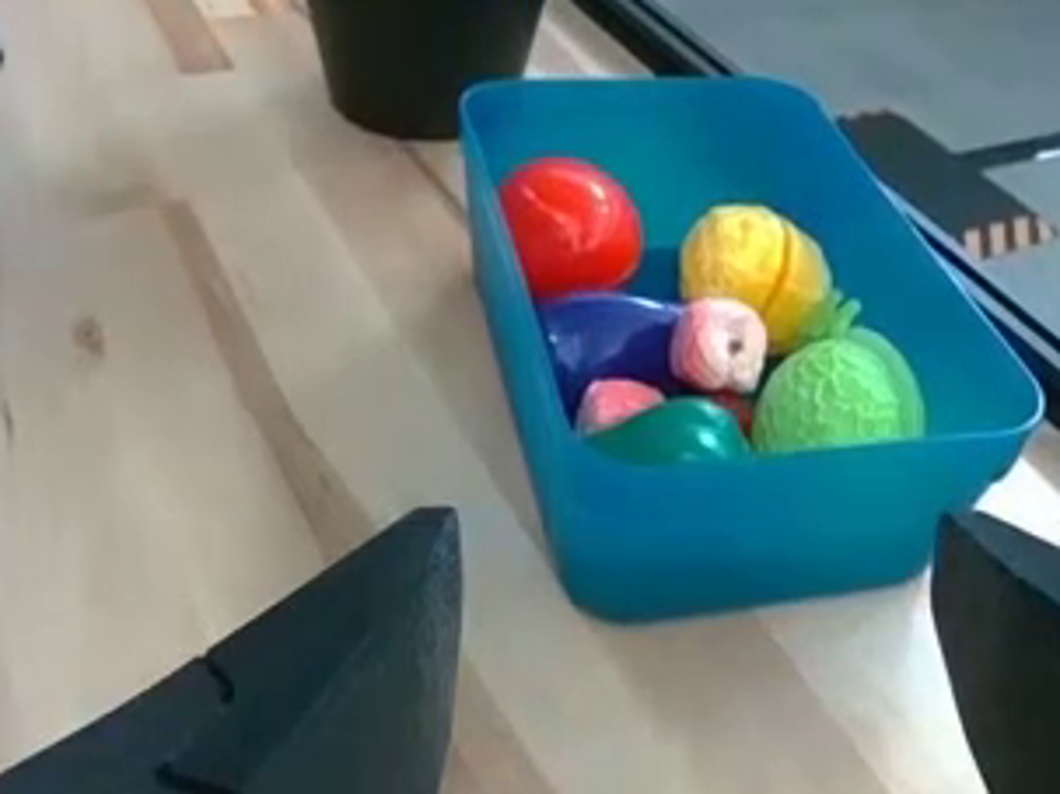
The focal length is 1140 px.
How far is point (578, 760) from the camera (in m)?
0.270
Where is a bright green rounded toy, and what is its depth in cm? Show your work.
Position in the image: (841, 400)
Edges: (762, 397), (915, 380)
Size in pixels = √((915 − 762)² + (397 − 380)²) = 154 px
Actual size ≈ 4.3 cm
Distance = focal length × actual size ÷ size in pixels = 1140 × 4.3 ÷ 154 = 31.8 cm
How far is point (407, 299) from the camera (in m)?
0.392
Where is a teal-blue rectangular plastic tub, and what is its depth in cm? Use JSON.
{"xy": [683, 540], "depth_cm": 27.7}
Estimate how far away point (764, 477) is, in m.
0.267
